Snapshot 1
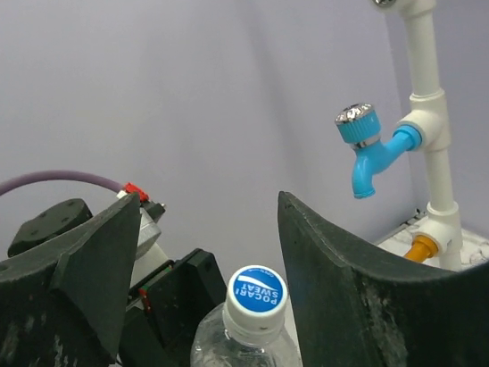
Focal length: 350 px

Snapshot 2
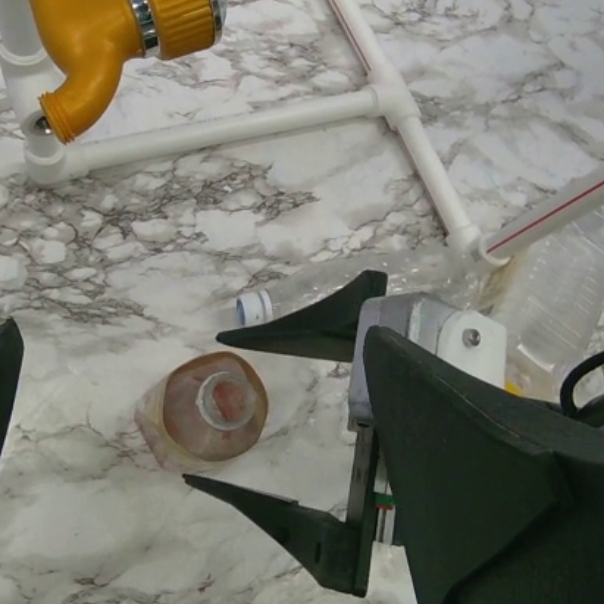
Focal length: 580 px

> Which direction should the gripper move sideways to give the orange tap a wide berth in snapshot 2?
right
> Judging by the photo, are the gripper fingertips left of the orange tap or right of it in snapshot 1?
left
